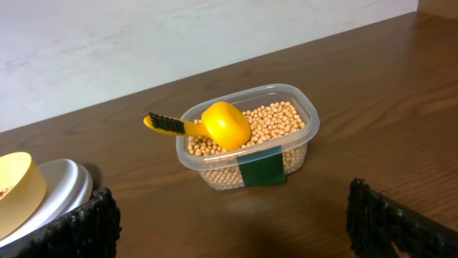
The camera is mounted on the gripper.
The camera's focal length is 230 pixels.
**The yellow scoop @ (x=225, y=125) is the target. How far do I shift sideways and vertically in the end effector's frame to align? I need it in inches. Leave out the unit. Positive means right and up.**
[-0.1, -1.4]

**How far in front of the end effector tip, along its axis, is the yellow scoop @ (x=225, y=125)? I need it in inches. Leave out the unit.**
6.5

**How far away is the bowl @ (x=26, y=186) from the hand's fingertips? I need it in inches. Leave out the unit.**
11.3

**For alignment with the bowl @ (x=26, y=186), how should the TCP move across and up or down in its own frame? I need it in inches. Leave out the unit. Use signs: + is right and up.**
[-9.1, -3.9]

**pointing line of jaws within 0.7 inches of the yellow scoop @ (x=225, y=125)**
No

